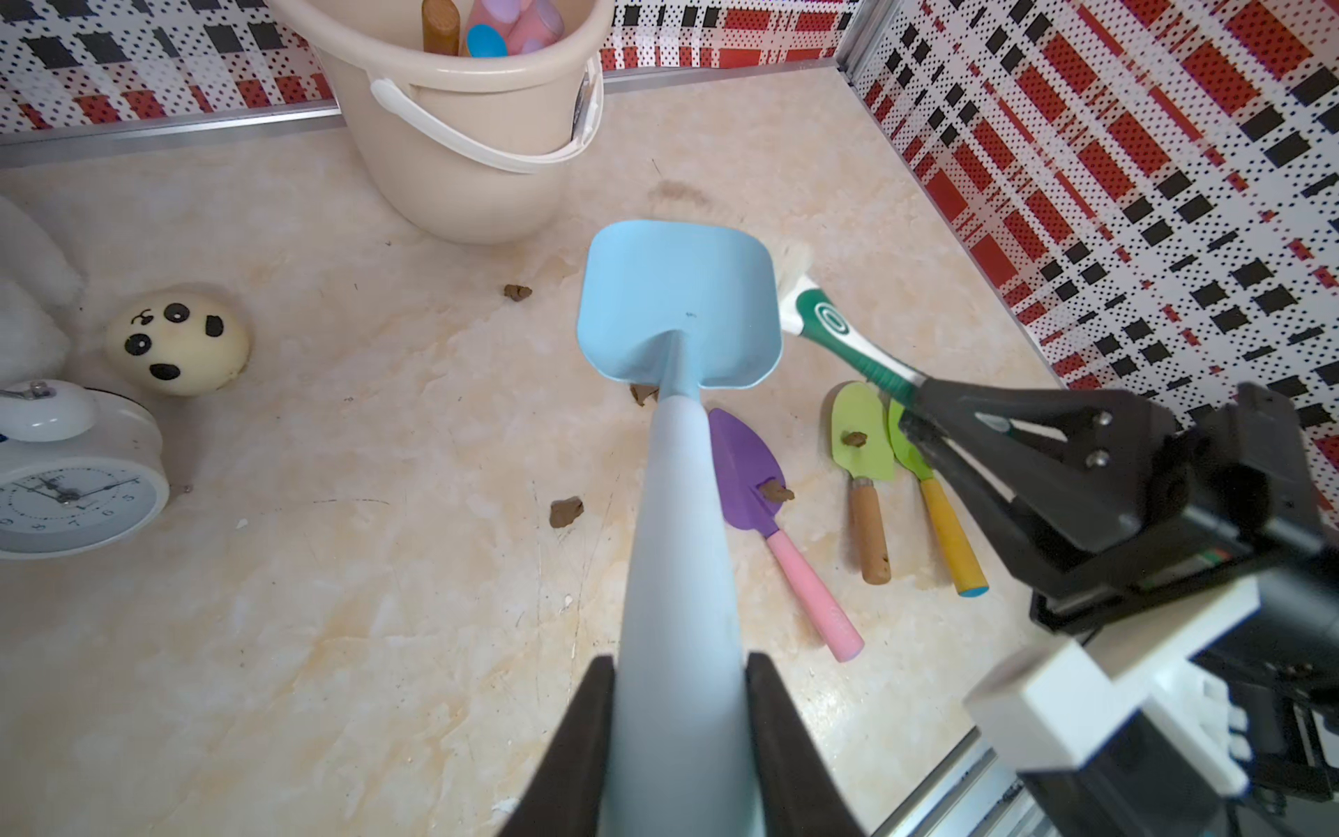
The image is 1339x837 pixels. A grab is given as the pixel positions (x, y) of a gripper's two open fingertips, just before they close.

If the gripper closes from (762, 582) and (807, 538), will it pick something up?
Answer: Yes

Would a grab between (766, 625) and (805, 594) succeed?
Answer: No

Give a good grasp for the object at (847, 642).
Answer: [[782, 631], [810, 536]]

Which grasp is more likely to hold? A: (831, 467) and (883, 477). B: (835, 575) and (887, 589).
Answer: B

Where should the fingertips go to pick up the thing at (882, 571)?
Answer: [[833, 515], [887, 527]]

